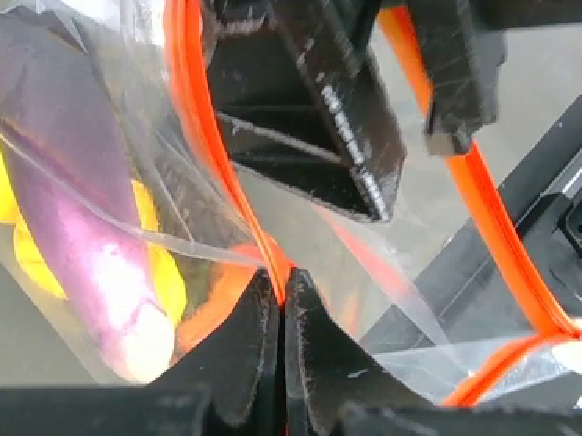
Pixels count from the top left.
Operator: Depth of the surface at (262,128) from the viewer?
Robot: About 15.3 centimeters.
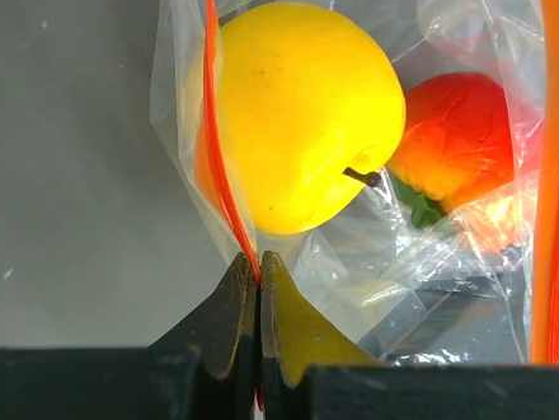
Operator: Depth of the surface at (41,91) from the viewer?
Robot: About 17.5 centimeters.
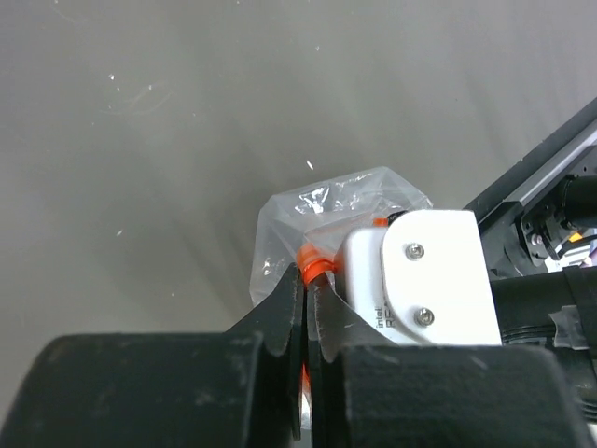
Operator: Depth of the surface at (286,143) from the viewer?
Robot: About 27.3 centimeters.
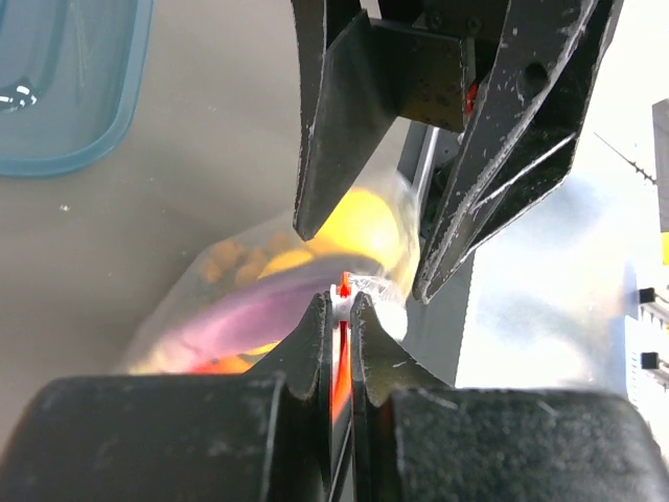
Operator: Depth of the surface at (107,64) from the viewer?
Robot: About 40.6 centimeters.
